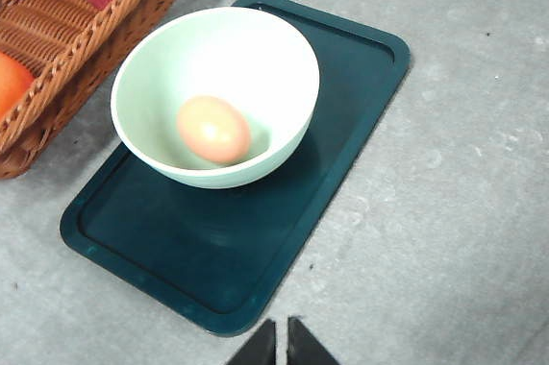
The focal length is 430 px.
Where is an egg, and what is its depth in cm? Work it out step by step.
Pixel: (212, 128)
Endpoints: (183, 105), (244, 154)
Span in pixels = √((244 - 183)² + (154 - 105)²) = 78 px
True span ≈ 5.6 cm
Depth = focal length · true span / span in pixels = 430 · 5.6 / 78 = 30.9 cm
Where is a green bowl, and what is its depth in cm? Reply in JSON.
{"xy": [240, 56], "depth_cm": 32.1}
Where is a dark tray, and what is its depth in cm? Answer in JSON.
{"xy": [211, 253], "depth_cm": 29.6}
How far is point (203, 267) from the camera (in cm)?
29.3
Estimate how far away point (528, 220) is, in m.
0.29
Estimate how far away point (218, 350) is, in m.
0.27
